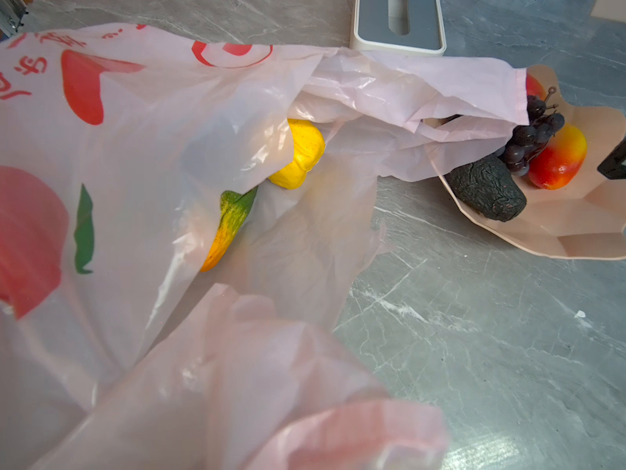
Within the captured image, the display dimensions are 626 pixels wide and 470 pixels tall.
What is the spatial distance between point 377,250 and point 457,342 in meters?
0.116

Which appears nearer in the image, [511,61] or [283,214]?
[283,214]

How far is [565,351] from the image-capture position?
0.254 meters

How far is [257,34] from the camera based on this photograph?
41.8 cm

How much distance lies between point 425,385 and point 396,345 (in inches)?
1.58

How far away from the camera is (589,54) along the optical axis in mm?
440

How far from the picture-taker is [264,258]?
27.7cm

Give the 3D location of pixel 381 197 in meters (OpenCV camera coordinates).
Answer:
(0.083, -0.042, 0.310)

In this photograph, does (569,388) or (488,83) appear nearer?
(488,83)

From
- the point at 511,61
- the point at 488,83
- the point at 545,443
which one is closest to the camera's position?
the point at 488,83

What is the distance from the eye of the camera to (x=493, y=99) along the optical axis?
0.610 feet

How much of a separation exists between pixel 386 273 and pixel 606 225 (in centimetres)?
24.1

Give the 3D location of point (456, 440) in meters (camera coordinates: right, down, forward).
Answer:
(0.126, 0.168, 0.226)

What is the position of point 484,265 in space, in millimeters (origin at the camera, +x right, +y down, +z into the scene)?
(193, 32, 285)

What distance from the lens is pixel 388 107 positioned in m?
0.204

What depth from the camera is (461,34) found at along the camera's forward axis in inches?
17.42

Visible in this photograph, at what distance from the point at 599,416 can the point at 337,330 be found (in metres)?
0.255

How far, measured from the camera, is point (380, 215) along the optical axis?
11.88 inches

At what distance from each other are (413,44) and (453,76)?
7.22 inches

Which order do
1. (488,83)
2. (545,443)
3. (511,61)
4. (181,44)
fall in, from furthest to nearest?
(511,61)
(545,443)
(488,83)
(181,44)

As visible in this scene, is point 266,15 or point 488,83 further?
point 266,15

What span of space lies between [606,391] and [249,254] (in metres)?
0.373

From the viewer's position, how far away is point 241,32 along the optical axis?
418mm
